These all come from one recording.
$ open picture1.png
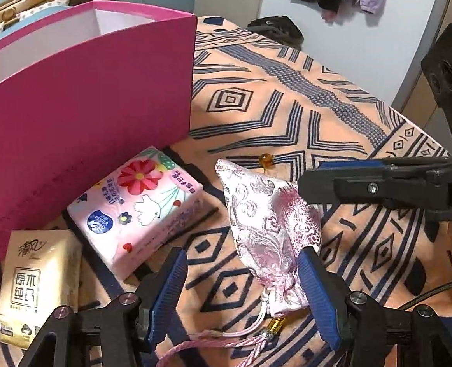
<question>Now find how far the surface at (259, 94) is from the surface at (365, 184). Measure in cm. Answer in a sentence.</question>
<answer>In the real scene, the surface at (365, 184) and the surface at (259, 94) are separated by 20.6 centimetres, point to point.</answer>
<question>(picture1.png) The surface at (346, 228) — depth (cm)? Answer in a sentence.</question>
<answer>The z-distance from the camera to the surface at (346, 228) is 16.1 centimetres.</answer>
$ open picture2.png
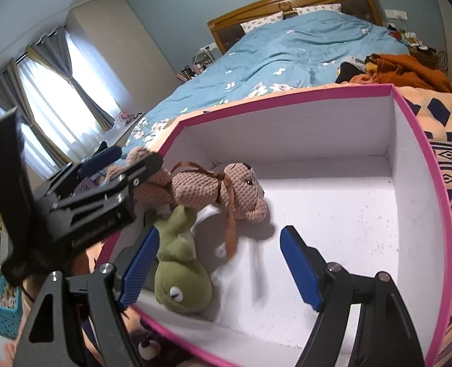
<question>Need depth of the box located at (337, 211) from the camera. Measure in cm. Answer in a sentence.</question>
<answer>The picture puts the box located at (337, 211) at a depth of 19.1 centimetres.</answer>
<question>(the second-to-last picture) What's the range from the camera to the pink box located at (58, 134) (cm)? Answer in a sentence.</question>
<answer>The distance from the camera to the pink box located at (58, 134) comes out to 11.4 centimetres.</answer>
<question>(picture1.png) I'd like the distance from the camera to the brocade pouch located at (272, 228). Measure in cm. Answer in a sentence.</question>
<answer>The picture puts the brocade pouch located at (272, 228) at a depth of 11.5 centimetres.</answer>
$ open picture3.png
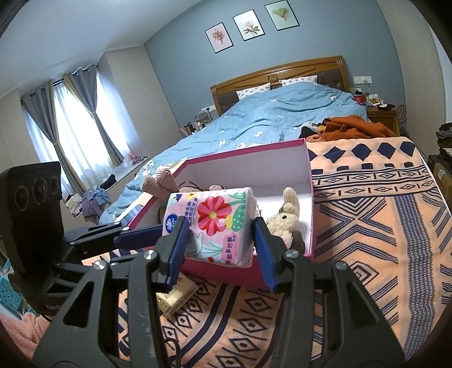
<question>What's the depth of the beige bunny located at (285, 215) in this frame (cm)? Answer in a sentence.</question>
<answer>The estimated depth of the beige bunny located at (285, 215) from the camera is 22.4 centimetres.</answer>
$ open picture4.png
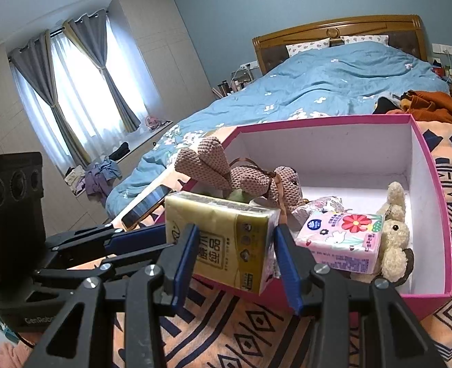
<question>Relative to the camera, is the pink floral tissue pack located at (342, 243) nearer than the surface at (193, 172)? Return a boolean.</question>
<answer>true</answer>
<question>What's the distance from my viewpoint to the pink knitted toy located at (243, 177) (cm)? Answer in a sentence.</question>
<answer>Seen from the camera, the pink knitted toy located at (243, 177) lies at a depth of 25.4 centimetres.</answer>
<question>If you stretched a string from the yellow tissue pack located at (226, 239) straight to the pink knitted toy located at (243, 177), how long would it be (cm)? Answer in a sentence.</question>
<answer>Taking depth into account, the yellow tissue pack located at (226, 239) and the pink knitted toy located at (243, 177) are 14.5 centimetres apart.</answer>
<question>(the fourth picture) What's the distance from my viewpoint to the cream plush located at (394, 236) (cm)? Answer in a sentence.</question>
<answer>Seen from the camera, the cream plush located at (394, 236) lies at a depth of 14.3 centimetres.</answer>
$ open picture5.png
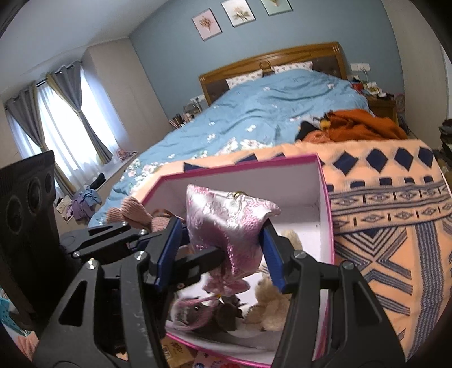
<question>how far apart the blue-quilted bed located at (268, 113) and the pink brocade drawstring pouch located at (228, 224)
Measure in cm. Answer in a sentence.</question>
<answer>The blue-quilted bed located at (268, 113) and the pink brocade drawstring pouch located at (228, 224) are 104.2 centimetres apart.</answer>
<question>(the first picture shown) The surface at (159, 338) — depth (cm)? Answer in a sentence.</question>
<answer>The distance between the lens and the surface at (159, 338) is 6.8 centimetres.</answer>
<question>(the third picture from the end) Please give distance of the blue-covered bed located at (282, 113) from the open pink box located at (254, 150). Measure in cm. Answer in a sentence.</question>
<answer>The open pink box located at (254, 150) lies at a distance from the blue-covered bed located at (282, 113) of about 111.0 centimetres.</answer>
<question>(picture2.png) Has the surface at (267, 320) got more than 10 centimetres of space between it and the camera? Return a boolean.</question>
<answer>true</answer>
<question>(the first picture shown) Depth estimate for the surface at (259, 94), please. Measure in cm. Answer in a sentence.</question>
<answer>The distance from the camera to the surface at (259, 94) is 27.1 centimetres.</answer>
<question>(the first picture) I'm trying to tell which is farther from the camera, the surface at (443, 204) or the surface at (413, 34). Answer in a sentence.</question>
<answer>Of the surface at (443, 204) and the surface at (413, 34), the one with the larger depth is the surface at (413, 34).</answer>
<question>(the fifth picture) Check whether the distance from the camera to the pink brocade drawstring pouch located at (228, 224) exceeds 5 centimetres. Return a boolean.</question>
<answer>true</answer>
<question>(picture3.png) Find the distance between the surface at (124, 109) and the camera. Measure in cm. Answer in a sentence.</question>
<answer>The surface at (124, 109) is at a depth of 213.2 centimetres.</answer>
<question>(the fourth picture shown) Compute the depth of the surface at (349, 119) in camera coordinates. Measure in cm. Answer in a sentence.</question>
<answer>Looking through the camera, the surface at (349, 119) is about 24.5 centimetres away.</answer>
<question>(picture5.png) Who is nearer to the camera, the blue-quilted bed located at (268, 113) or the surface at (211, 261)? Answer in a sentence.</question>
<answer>Looking at the blue-quilted bed located at (268, 113) and the surface at (211, 261), the camera sits closer to the surface at (211, 261).</answer>
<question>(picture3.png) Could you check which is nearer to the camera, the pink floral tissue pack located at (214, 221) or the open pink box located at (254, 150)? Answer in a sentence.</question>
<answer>Between the open pink box located at (254, 150) and the pink floral tissue pack located at (214, 221), the nearer to the camera turns out to be the pink floral tissue pack.</answer>
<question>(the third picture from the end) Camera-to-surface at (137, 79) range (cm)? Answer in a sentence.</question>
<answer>The surface at (137, 79) has a depth from the camera of 222.2 centimetres.</answer>
